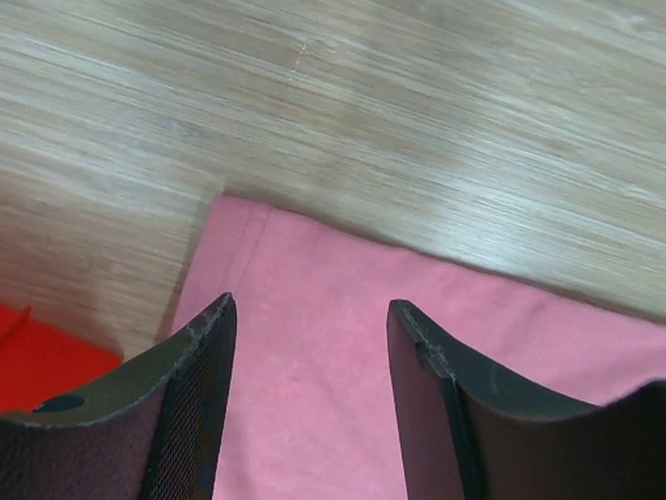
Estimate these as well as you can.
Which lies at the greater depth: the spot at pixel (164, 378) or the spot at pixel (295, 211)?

the spot at pixel (295, 211)

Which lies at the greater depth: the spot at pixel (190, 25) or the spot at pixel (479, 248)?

the spot at pixel (479, 248)

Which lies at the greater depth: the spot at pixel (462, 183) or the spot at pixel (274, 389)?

the spot at pixel (274, 389)

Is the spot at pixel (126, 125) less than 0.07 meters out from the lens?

nope

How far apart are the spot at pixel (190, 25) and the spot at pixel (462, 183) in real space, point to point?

about 0.11 meters

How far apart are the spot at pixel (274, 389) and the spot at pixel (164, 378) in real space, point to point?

about 0.14 meters

